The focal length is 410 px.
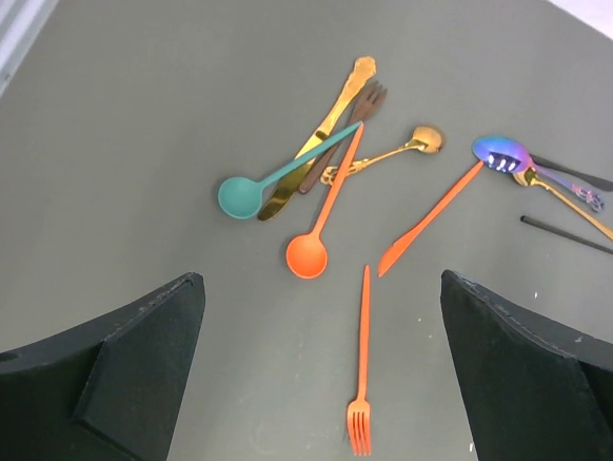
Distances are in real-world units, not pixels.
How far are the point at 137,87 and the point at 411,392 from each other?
40.8cm

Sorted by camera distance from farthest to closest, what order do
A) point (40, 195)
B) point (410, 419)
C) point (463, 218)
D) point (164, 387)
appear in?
point (463, 218), point (410, 419), point (40, 195), point (164, 387)

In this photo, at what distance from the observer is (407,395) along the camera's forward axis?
41.5 centimetres

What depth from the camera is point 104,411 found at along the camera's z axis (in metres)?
0.08

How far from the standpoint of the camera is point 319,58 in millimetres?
452

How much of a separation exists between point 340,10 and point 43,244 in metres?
0.39

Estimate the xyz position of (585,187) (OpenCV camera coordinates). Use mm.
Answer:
(360, -56, 516)

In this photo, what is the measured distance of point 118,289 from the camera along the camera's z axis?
0.37m

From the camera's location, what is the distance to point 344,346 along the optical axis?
16.06 inches

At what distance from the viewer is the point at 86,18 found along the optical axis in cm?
39.8

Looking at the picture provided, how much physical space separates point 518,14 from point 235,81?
399 millimetres

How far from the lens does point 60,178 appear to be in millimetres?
370

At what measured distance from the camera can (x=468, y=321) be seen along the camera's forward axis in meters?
0.12

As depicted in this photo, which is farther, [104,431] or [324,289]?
[324,289]

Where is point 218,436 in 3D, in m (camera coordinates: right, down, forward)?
(-0.078, 0.183, 0.368)

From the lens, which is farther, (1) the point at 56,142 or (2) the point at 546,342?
(1) the point at 56,142

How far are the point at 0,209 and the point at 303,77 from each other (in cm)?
31.1

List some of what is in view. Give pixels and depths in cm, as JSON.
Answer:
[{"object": "orange knife", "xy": [429, 217], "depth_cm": 45.1}, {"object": "slim gold spoon", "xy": [576, 209], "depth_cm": 50.5}, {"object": "orange plastic fork", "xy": [361, 397], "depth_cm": 40.0}, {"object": "dark brown fork", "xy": [368, 99], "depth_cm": 45.5}, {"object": "small gold spoon", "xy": [427, 138], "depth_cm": 46.0}, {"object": "teal plastic spoon", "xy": [239, 196], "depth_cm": 39.6}]
